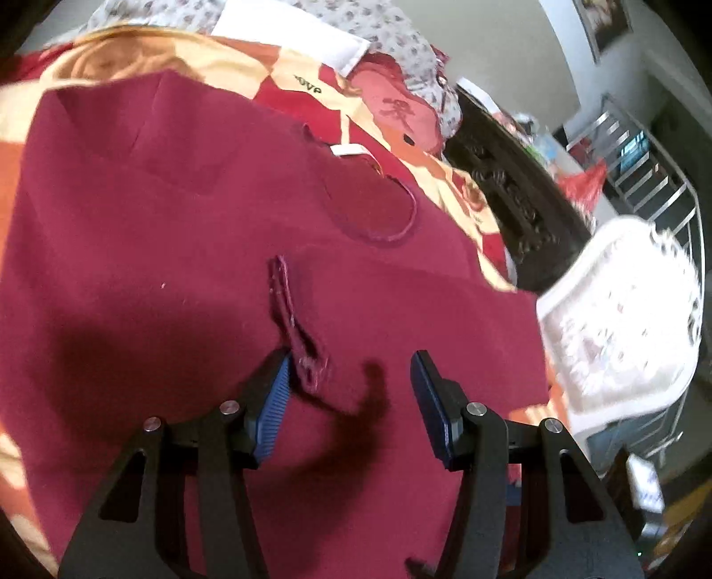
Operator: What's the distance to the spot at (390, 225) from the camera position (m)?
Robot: 0.187 meters
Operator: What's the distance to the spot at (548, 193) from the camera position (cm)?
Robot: 80.0 centimeters
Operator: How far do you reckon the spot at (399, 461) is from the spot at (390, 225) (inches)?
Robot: 5.9 inches
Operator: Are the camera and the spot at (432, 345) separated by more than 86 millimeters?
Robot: Yes
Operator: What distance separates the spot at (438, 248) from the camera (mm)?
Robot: 214 millimeters
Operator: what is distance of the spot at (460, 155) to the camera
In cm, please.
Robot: 108.9 centimeters
